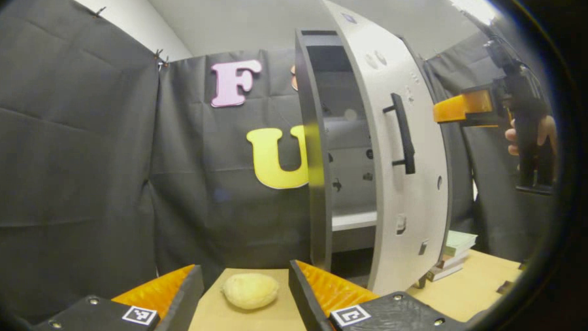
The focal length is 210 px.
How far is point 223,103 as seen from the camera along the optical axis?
38.96 inches

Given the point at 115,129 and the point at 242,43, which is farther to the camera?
the point at 242,43

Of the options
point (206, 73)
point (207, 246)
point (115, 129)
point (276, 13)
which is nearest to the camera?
point (115, 129)

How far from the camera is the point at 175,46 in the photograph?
5.718ft

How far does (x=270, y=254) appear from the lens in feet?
2.956

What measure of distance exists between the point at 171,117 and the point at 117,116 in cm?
30.6

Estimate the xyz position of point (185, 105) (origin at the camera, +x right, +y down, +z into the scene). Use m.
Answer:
(-0.569, -0.370, 0.949)

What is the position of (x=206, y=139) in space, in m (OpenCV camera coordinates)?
(-0.421, -0.148, 0.932)

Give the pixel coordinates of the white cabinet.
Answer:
[315, 184]

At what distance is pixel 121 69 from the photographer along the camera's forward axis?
2.086 feet

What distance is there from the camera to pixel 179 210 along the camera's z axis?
0.850 metres

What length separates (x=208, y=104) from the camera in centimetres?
97.5

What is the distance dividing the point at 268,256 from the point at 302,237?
7.64 inches

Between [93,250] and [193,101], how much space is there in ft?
3.131

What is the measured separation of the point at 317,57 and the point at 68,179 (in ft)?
3.431

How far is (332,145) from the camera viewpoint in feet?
2.760

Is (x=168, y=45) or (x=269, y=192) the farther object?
(x=168, y=45)

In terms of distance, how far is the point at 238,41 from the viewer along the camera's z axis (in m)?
2.177
